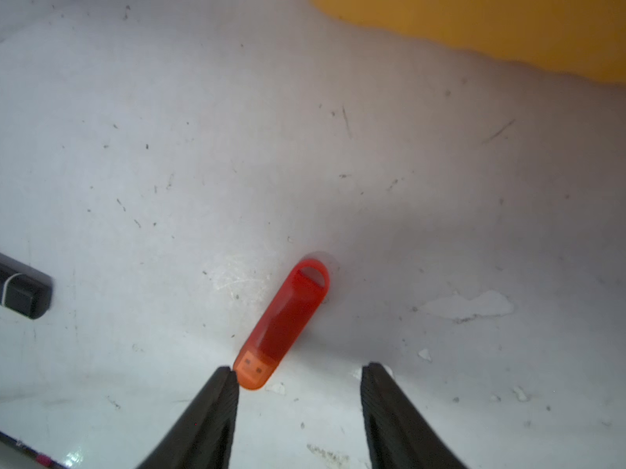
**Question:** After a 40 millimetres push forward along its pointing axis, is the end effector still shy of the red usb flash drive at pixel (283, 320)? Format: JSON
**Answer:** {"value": false}

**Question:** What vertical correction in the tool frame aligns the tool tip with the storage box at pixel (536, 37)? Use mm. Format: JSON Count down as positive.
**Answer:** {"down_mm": -103}

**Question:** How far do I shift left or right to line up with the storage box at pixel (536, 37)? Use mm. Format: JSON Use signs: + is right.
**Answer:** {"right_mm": 80}

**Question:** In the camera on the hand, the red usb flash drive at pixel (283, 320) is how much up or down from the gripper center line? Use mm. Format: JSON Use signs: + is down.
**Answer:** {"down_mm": -7}

